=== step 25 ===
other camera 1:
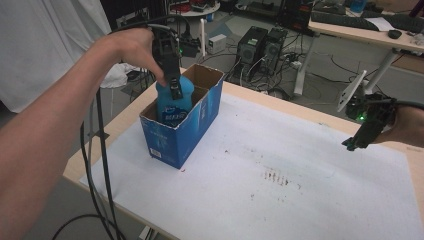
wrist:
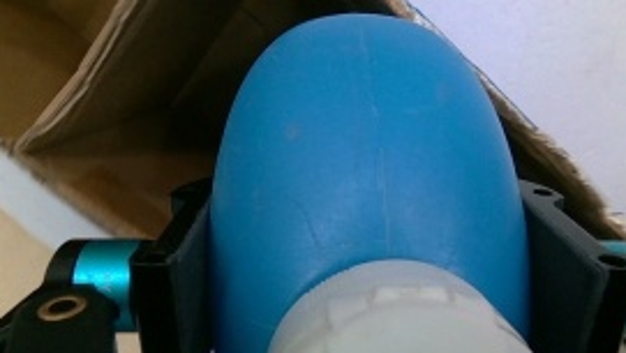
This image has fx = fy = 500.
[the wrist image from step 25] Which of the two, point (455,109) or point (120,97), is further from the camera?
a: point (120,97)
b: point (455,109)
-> a
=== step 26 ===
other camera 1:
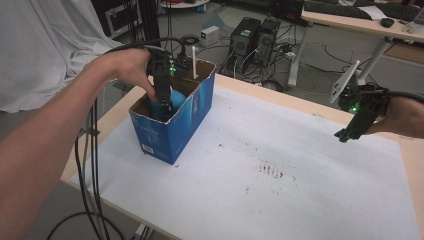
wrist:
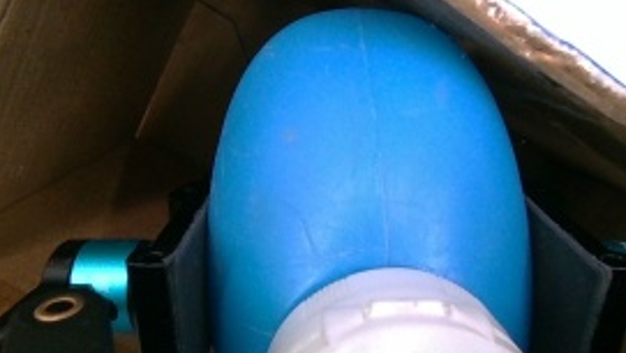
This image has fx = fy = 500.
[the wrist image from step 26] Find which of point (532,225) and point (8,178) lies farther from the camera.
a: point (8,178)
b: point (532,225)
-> a
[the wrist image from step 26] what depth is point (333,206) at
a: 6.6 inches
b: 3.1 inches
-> b
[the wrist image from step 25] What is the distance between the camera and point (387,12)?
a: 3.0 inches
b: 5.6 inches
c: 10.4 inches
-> b
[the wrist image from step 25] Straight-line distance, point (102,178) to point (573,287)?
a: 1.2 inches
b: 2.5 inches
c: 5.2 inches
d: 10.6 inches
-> c
